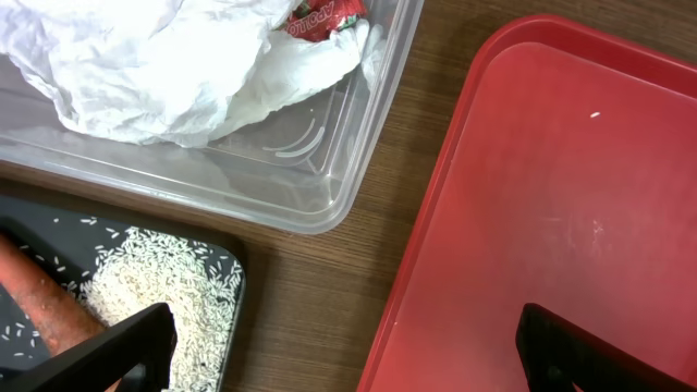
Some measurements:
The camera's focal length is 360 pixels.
- Is the red tray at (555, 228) further left than the gripper is? True or false?
- false
- Distance the end effector must still advance to come level with the red tray? Answer in cm. Write numbers in words.
- sixteen centimetres
